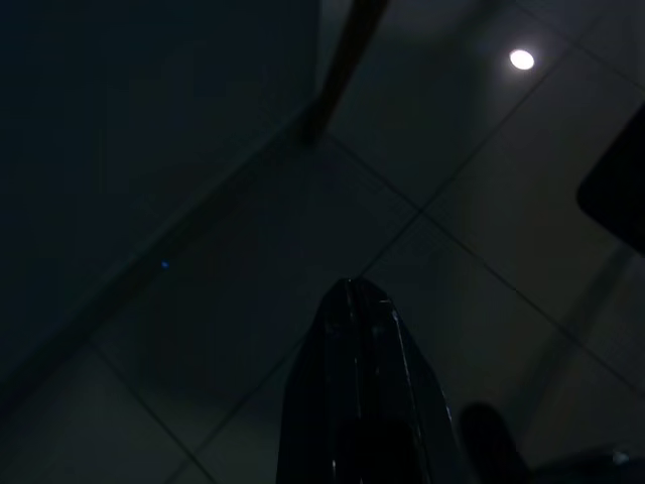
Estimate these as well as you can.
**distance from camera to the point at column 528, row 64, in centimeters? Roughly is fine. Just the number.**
92

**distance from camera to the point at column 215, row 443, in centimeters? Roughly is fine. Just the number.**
66

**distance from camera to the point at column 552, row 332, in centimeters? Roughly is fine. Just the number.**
74

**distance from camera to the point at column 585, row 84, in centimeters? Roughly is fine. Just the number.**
91

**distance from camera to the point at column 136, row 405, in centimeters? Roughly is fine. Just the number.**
69

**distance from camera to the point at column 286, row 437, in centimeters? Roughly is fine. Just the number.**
7

